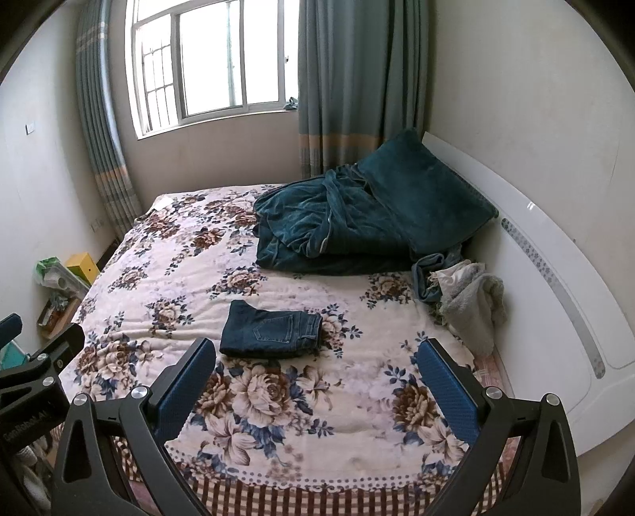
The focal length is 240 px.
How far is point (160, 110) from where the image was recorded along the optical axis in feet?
5.070

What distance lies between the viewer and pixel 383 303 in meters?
0.895

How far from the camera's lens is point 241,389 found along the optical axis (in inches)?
25.13

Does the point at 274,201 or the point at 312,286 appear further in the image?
the point at 274,201

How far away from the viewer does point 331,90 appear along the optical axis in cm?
131.1

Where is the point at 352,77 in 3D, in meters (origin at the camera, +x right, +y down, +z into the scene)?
(0.245, -1.267, 1.243)

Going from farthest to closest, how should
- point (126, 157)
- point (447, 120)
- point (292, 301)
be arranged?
point (126, 157) > point (447, 120) > point (292, 301)

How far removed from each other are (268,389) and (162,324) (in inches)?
19.28

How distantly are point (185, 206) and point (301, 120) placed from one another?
38.77 inches

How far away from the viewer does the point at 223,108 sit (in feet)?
5.106

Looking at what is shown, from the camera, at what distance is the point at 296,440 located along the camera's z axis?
53.6 centimetres

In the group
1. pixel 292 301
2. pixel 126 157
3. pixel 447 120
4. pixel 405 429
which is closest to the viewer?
pixel 405 429

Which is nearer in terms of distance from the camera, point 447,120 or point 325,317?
point 325,317

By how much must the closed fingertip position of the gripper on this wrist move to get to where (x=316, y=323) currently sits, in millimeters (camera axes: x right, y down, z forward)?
(3, 135, 637)

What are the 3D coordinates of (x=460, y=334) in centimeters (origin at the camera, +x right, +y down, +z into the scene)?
(49.4, 22.0, 70.7)

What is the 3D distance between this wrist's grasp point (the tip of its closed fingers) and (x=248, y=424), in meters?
0.612

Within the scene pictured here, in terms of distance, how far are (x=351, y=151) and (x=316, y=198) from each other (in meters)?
0.760

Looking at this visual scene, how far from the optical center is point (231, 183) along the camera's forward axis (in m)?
1.883

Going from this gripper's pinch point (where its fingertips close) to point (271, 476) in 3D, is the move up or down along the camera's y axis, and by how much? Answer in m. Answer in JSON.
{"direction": "down", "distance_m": 0.492}

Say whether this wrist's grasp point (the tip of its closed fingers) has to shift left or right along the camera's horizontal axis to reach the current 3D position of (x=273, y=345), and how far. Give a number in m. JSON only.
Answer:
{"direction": "left", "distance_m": 0.129}

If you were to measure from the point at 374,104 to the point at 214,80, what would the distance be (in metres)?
1.268

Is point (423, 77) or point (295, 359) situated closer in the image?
point (295, 359)

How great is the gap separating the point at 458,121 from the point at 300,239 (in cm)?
114.9

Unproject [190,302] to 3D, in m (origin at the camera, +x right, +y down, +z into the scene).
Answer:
(-0.493, 0.130, 0.875)

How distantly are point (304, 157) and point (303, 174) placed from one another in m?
0.133

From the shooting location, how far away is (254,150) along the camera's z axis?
1.698 m

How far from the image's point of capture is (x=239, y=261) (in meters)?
1.050
